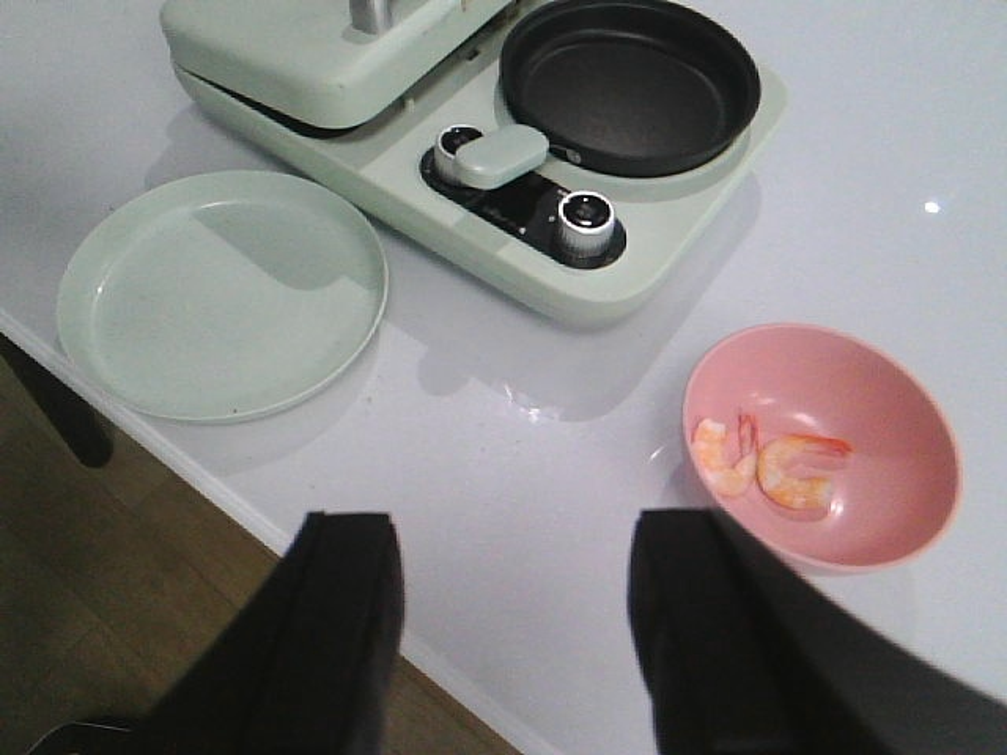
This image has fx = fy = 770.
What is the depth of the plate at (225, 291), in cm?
42.6
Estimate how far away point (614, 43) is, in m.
0.538
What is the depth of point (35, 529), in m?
1.175
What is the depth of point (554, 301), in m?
0.423
